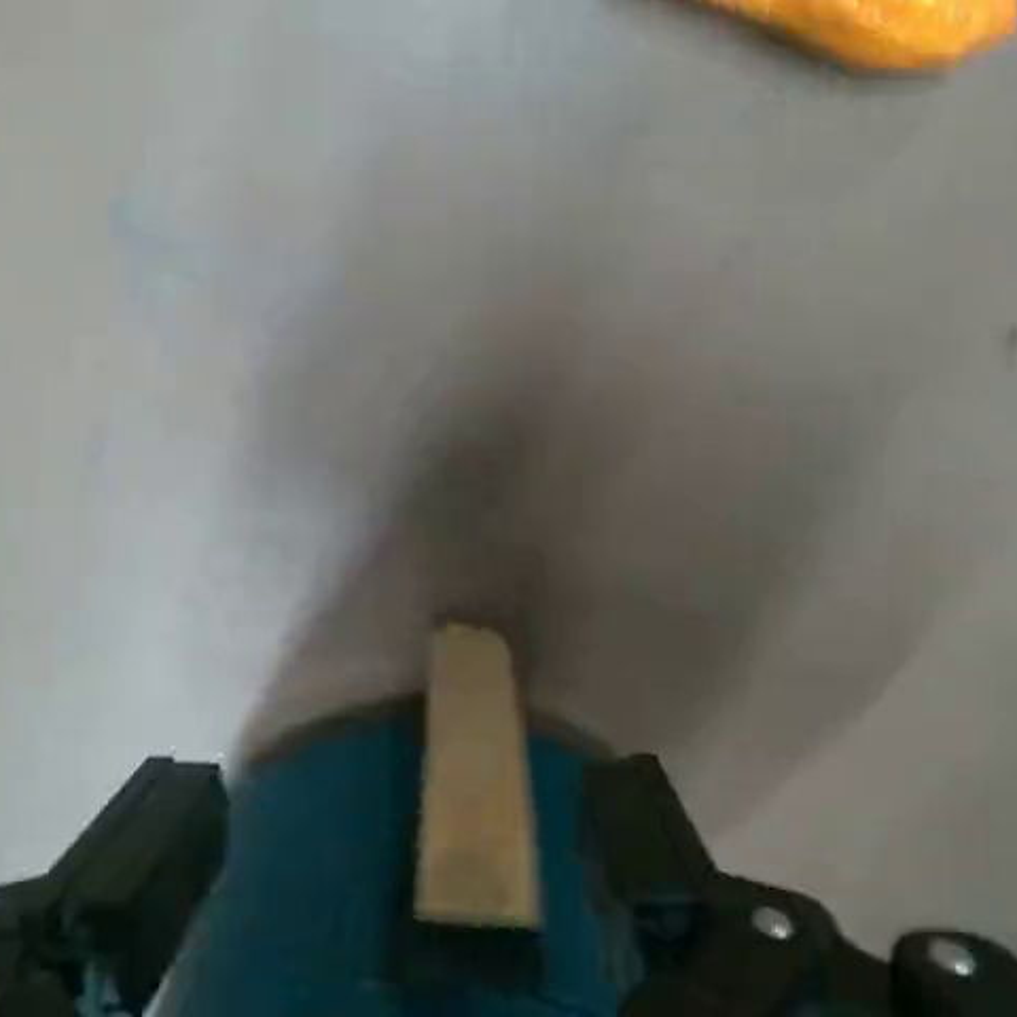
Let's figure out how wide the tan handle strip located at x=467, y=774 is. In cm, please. About 3.5 centimeters across.
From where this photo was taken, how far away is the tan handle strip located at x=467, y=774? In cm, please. 26.8 centimeters or so.
